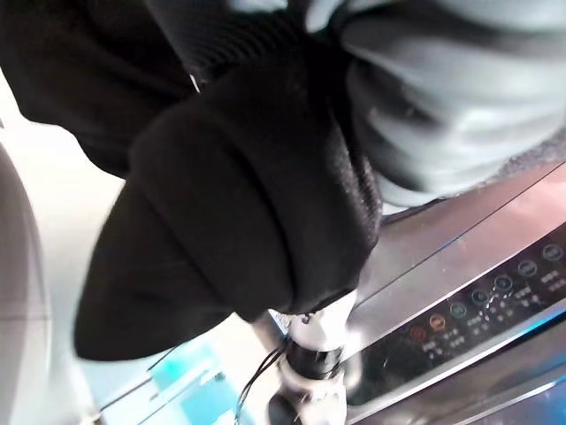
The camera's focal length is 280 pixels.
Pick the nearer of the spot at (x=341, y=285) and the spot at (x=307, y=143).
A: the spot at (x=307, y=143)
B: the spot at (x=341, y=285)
A: the spot at (x=307, y=143)
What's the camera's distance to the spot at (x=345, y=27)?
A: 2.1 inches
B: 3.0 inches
A: 2.1 inches
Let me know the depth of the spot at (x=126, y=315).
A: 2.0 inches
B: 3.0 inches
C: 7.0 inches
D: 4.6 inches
B: 3.0 inches
